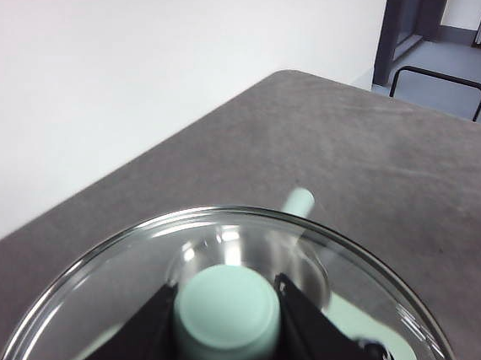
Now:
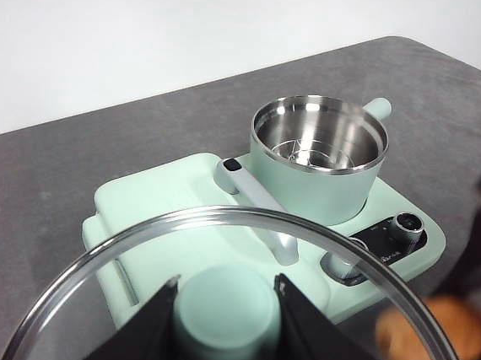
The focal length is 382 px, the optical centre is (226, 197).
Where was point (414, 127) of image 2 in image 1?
[333, 182]
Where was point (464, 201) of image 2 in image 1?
[410, 266]
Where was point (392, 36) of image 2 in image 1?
[279, 71]
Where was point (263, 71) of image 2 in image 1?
[160, 148]
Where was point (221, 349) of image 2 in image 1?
moved
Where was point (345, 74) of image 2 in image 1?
[246, 131]
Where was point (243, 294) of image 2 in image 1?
moved
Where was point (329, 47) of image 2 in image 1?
[221, 101]
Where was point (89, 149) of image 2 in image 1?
out of view
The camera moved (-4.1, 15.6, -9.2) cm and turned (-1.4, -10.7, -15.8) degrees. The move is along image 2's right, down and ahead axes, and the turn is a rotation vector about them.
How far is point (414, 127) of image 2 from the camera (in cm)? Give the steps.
In image 1: (333, 182)
Lens distortion: small
With the camera's turn undone = (333, 182) rotated by (1.4, 10.7, 15.8) degrees = (416, 214)
Disparity in y = 214 − 127 = 87 px
Pixels from centre = 214 − 197 = 17 px
Depth = (focal length × move down − pixels from centre × move ahead) ÷ disparity = (382 × 15.6 − 17 × (-9.2)) ÷ 87 = (5959.2 − (-156.4)) ÷ 87 = 6115.6 ÷ 87 = 70.3 cm
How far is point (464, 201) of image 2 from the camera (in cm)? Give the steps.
In image 1: (410, 266)
Lens distortion: small
With the camera's turn undone = (410, 266) rotated by (1.4, 10.7, 15.8) degrees = (477, 327)
Disparity in y = 327 − 201 = 126 px
Pixels from centre = 327 − 197 = 130 px
Depth = (focal length × move down − pixels from centre × move ahead) ÷ disparity = (382 × 15.6 − 130 × (-9.2)) ÷ 126 = (5959.2 − (-1196)) ÷ 126 = 7155.2 ÷ 126 = 56.8 cm
